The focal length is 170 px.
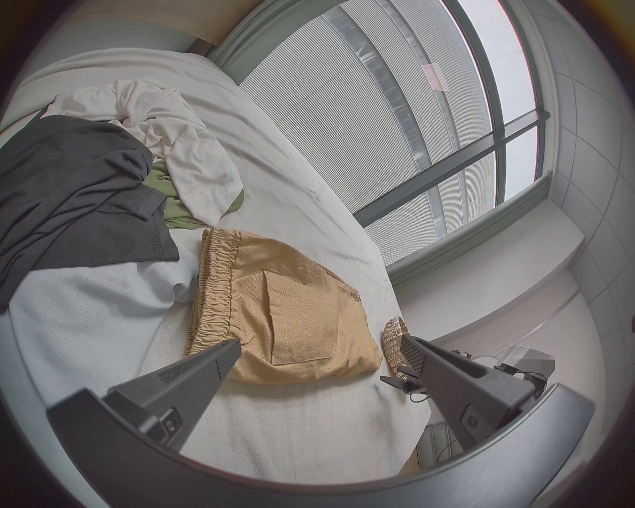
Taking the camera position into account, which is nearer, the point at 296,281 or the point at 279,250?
the point at 279,250

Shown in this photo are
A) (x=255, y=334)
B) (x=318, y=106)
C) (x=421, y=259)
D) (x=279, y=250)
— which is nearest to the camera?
(x=255, y=334)

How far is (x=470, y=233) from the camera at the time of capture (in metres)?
1.45

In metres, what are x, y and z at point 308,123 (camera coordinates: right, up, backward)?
(-0.057, 0.844, -0.937)

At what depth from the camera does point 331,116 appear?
917 millimetres

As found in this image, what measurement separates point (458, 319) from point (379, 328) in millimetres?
1586

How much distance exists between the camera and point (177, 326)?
0.14 meters

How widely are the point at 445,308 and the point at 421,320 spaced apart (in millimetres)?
303

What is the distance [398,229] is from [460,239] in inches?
29.92

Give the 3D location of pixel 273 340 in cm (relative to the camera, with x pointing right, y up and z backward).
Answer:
(-4.7, -9.2, -16.8)

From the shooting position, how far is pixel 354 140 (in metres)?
1.04

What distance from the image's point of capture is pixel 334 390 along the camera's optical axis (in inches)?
10.39

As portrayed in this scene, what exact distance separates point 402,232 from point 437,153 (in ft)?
2.58

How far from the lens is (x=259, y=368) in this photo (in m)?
0.15

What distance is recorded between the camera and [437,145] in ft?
3.47

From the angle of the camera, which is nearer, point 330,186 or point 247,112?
point 247,112

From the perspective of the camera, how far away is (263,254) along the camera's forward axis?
8.36 inches

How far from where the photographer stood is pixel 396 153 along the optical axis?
1.12 m

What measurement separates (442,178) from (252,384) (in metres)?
1.65

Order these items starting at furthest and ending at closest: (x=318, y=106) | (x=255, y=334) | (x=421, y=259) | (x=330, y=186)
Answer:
(x=421, y=259), (x=330, y=186), (x=318, y=106), (x=255, y=334)

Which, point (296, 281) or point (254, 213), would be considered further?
point (254, 213)

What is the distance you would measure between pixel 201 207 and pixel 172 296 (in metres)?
0.14

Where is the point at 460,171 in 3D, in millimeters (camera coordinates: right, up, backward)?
(1239, 722, -1126)
